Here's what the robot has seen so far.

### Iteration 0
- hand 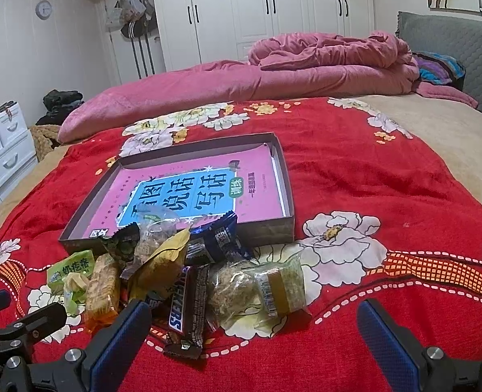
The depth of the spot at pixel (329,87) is 76cm.
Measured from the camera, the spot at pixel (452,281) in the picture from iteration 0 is 16cm away.

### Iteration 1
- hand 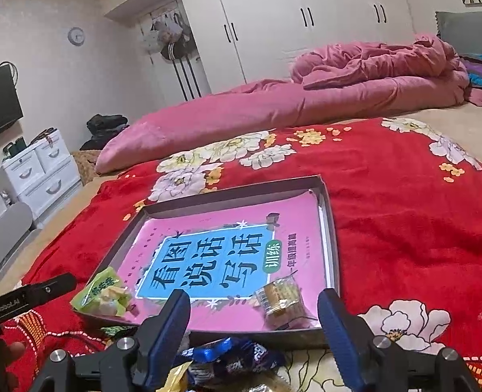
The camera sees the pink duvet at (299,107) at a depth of 65cm.
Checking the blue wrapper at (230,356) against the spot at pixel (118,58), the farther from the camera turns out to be the spot at pixel (118,58).
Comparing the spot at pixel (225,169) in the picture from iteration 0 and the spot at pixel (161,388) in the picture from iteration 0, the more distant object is the spot at pixel (225,169) in the picture from iteration 0.
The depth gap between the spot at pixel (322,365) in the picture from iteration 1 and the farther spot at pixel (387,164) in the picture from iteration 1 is 19cm.
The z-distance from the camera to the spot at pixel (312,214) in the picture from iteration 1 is 30cm.
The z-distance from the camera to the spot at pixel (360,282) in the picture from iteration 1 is 20cm.
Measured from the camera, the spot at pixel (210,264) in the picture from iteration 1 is 28cm away.
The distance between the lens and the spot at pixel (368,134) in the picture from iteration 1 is 44cm.
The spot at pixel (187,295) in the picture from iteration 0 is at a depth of 18cm.
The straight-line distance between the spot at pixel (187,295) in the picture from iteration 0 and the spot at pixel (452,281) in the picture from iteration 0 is 24cm.
